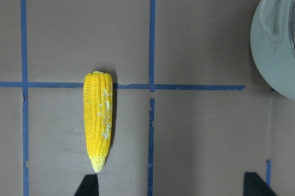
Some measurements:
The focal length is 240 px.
Prompt: Determine the displacement, expressed in the gripper frame, that brings the fingertips to the pot at (285, 41). (Unit: cm) No need to be exact. Count right and up and forward as positive.
Response: [18, 11, 20]

